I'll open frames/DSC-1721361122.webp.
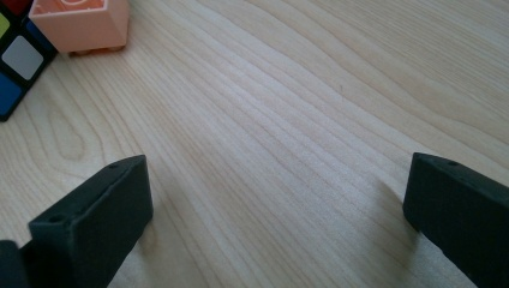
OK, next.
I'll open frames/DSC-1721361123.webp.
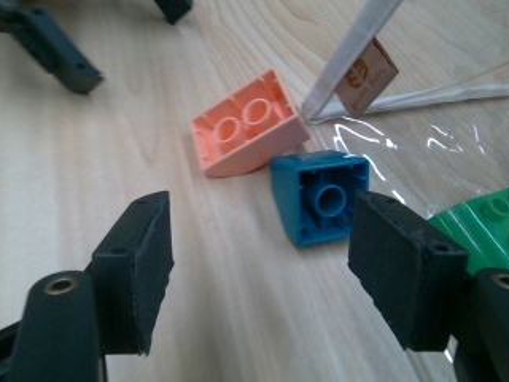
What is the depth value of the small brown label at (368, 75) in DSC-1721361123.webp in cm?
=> 15
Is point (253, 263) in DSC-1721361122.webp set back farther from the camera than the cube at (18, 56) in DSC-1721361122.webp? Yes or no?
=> No.
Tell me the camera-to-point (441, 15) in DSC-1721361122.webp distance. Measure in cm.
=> 15
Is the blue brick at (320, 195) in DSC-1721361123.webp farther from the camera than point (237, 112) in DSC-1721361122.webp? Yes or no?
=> Yes.
